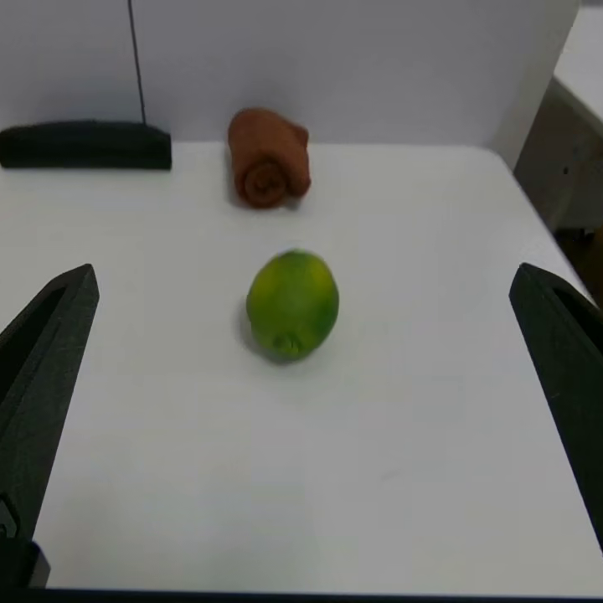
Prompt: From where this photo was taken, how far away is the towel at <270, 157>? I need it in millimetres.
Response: Roughly 489 mm from the viewpoint.

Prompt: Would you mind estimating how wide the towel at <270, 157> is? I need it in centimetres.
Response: I'd put it at 7.3 cm.

